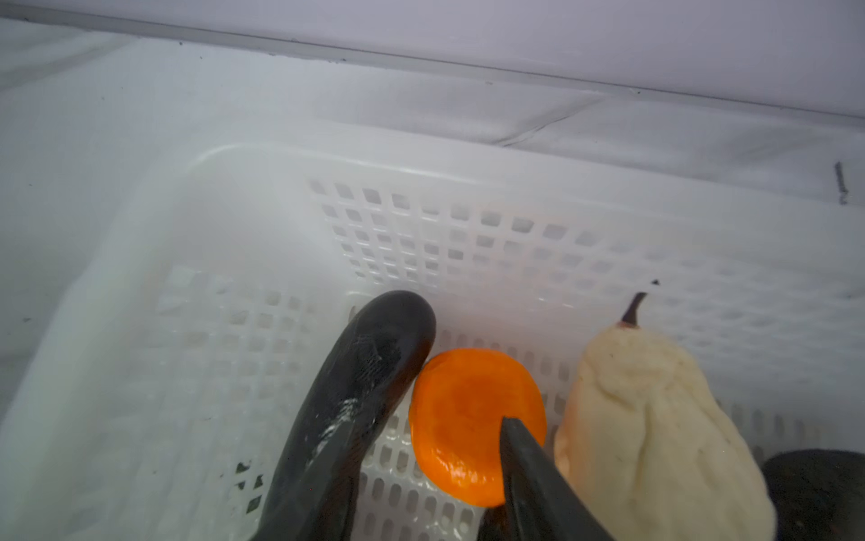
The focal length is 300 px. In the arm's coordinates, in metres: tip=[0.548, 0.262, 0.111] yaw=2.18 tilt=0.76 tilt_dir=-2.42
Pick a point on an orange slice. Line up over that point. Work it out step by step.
Orange slice: at (468, 403)
Where the gripper would land: (433, 415)
Offset right in the image ≈ 0.015 m
Offset up in the image ≈ 0.004 m
Image right, in the arm's axes = (cos(yaw), sin(yaw)) = (cos(2.18), sin(2.18)) = (-0.572, 0.820)
Image up, in the arm's axes = (-sin(yaw), cos(yaw)) = (-0.820, -0.572)
Move = offset right × image right + offset up × image up = 0.015 × (-0.572, 0.820) + 0.004 × (-0.820, -0.572) = (-0.012, 0.010) m
Goal = tip + move = (0.548, 0.262) + (-0.012, 0.010) = (0.536, 0.272) m
Distance to move = √((-0.012)² + 0.010²) = 0.016 m
Lined up to begin with (within 0.02 m)? 0.016 < 0.02, so yes
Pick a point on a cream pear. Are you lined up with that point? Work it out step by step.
Cream pear: at (645, 412)
Where the gripper would land: (433, 415)
Offset right in the image ≈ 0.072 m
Offset up in the image ≈ 0.004 m
Image right, in the arm's axes = (cos(yaw), sin(yaw)) = (cos(2.18), sin(2.18)) = (-0.572, 0.820)
Image up, in the arm's axes = (-sin(yaw), cos(yaw)) = (-0.820, -0.572)
Move = offset right × image right + offset up × image up = 0.072 × (-0.572, 0.820) + 0.004 × (-0.820, -0.572) = (-0.044, 0.057) m
Goal = tip + move = (0.548, 0.262) + (-0.044, 0.057) = (0.504, 0.319) m
Distance to move = √((-0.044)² + 0.057²) = 0.072 m
Lined up (within 0.02 m)? 0.072 ≥ 0.02, so no
